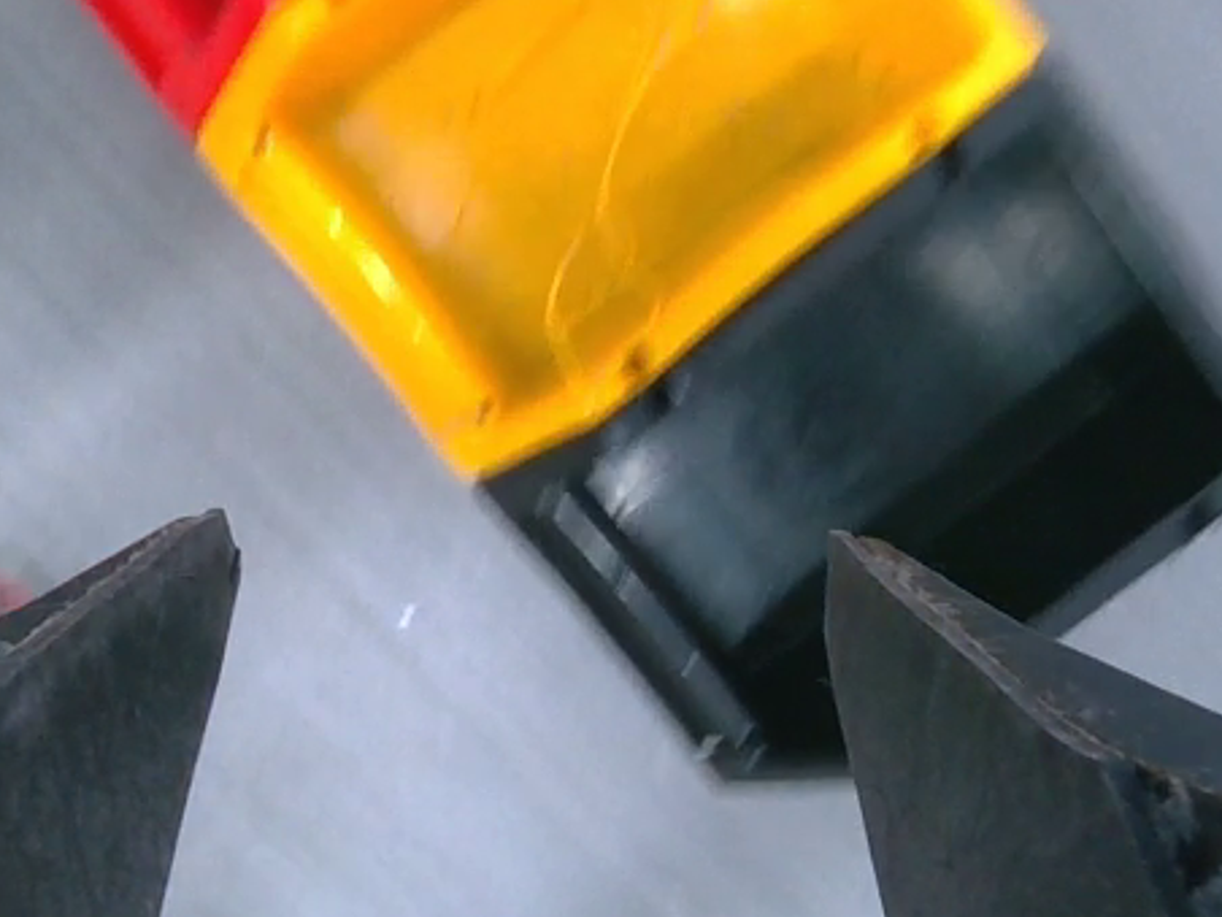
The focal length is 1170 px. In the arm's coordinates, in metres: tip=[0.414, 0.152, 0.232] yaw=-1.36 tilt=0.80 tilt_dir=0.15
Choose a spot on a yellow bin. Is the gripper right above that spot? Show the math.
Yellow bin: at (612, 68)
Where the gripper would land: (498, 435)
Error right in the picture ≈ 0.035 m
Error up in the picture ≈ 0.106 m
Picture right, in the arm's axes = (cos(yaw), sin(yaw)) = (cos(-1.36), sin(-1.36)) = (0.209, -0.978)
Picture up, in the arm's axes = (-sin(yaw), cos(yaw)) = (0.978, 0.209)
Move = error right × picture right + error up × picture up = 0.035 × (0.209, -0.978) + 0.106 × (0.978, 0.209) = (0.111, -0.012) m
New position = tip + move = (0.414, 0.152) + (0.111, -0.012) = (0.525, 0.140) m
Length of the move = √(0.111² + (-0.012)²) = 0.112 m
Lined up (within 0.02 m)? 0.112 ≥ 0.02, so no
